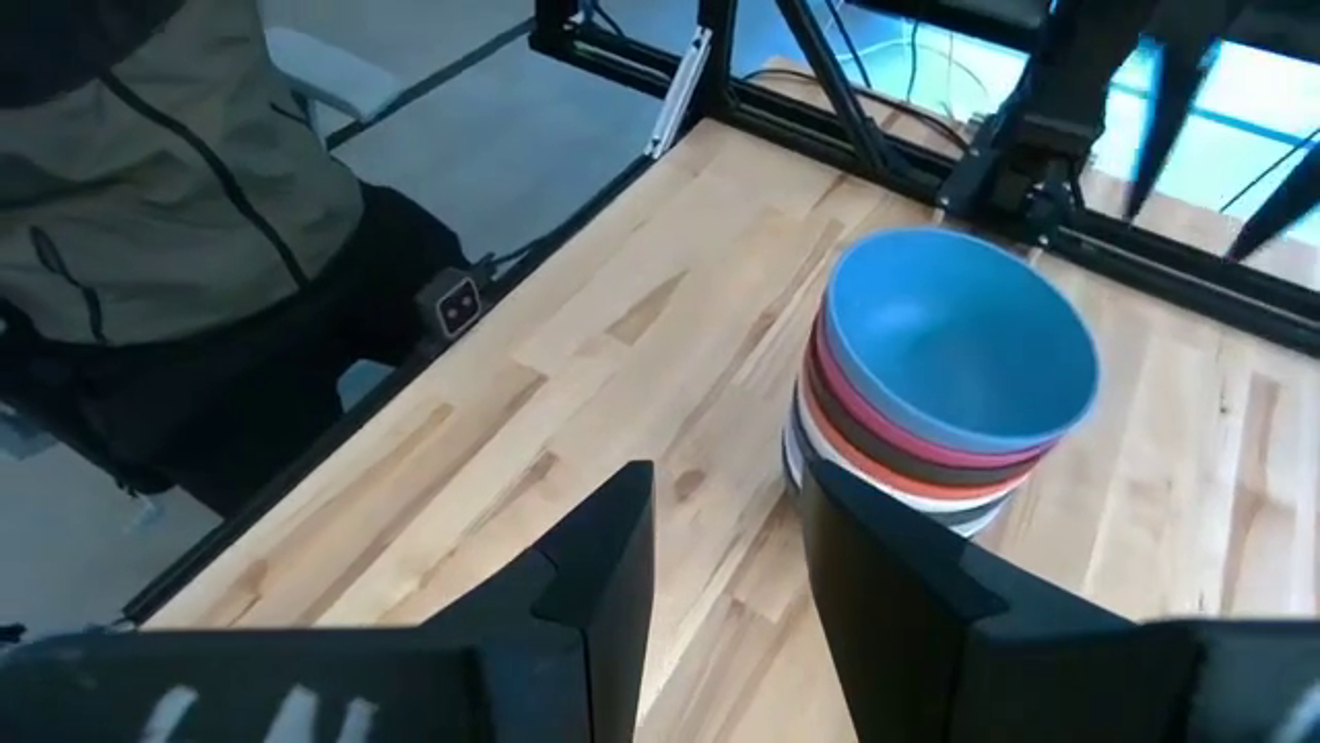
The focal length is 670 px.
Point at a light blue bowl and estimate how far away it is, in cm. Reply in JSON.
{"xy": [955, 333], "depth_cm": 41.9}
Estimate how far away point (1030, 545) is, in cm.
51.3
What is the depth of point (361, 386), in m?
0.989
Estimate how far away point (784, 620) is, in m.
0.473
